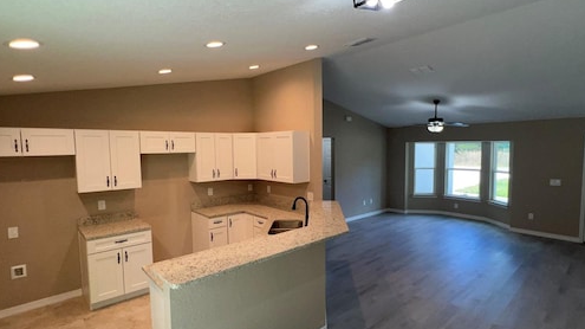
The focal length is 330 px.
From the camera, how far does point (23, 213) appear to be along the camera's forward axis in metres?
3.95

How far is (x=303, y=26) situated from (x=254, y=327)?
7.91ft

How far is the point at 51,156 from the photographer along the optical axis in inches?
160

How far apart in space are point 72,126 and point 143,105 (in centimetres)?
87

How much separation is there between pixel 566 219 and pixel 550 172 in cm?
98

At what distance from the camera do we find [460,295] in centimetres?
407

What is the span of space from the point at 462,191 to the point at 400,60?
227 inches

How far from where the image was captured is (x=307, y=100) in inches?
177

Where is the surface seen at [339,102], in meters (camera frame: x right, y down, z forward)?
(1.07, -1.37, 7.40)

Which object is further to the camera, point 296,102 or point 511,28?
point 296,102

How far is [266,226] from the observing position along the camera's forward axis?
3983 millimetres

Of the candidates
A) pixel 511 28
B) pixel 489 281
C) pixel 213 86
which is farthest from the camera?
pixel 213 86

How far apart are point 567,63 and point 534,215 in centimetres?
411

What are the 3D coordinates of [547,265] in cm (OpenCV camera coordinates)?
(403, 159, 498)

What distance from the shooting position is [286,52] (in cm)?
368

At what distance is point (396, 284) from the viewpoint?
444cm

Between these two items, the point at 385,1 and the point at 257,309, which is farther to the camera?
the point at 257,309

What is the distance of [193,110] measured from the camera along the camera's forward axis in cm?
515

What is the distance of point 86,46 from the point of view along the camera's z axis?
2189 millimetres

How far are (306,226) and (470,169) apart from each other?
717 cm

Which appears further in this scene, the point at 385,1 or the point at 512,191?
the point at 512,191

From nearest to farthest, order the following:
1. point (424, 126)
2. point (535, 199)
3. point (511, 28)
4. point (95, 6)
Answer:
1. point (95, 6)
2. point (511, 28)
3. point (535, 199)
4. point (424, 126)

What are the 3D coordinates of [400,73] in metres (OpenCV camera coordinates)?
(1.61, -1.34, 4.91)
